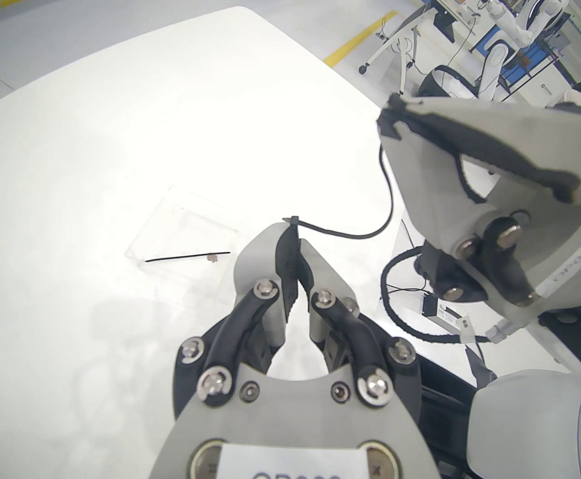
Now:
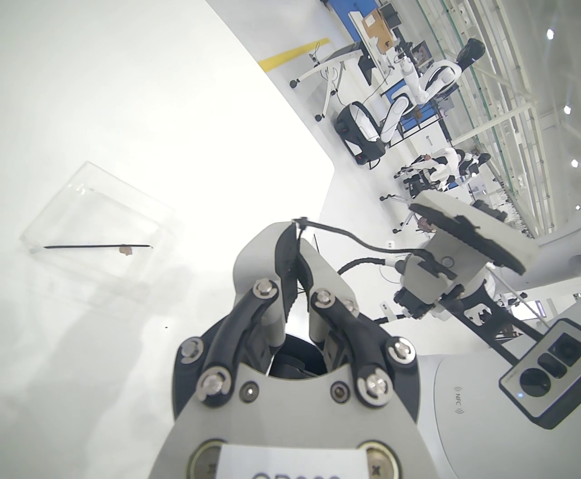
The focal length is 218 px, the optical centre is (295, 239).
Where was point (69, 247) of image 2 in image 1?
[169, 259]
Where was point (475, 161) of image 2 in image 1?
out of view
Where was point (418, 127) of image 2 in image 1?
[528, 75]
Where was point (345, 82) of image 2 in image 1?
[422, 49]
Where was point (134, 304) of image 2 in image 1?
[221, 307]
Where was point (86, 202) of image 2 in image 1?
[178, 220]
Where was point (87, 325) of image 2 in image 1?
[185, 325]
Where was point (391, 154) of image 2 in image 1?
hidden
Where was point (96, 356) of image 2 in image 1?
hidden
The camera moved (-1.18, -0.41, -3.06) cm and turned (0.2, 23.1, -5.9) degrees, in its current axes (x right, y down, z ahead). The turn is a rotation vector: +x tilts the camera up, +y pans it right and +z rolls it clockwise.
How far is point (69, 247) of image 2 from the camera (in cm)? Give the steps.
Match in image 1: (169, 259)
Lens distortion: too large to triangulate
Depth by eye ≈ 19.9 cm
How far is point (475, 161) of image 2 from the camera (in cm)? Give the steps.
Match in image 1: out of view, so can't triangulate
Depth by eye ≈ 402.0 cm
